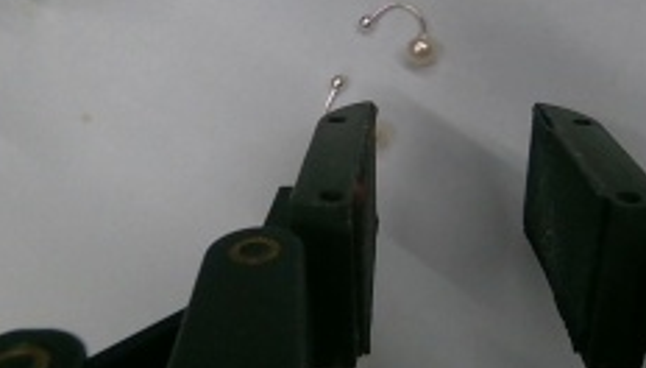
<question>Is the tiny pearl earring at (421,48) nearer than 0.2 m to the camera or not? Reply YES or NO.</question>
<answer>YES</answer>
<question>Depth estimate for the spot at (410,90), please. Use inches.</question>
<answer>4.7 in</answer>
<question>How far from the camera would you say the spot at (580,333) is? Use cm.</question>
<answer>7.8 cm</answer>
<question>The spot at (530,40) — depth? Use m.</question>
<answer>0.115 m</answer>
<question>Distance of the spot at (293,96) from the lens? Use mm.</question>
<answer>124 mm</answer>
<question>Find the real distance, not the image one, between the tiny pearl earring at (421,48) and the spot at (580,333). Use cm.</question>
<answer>6.4 cm</answer>
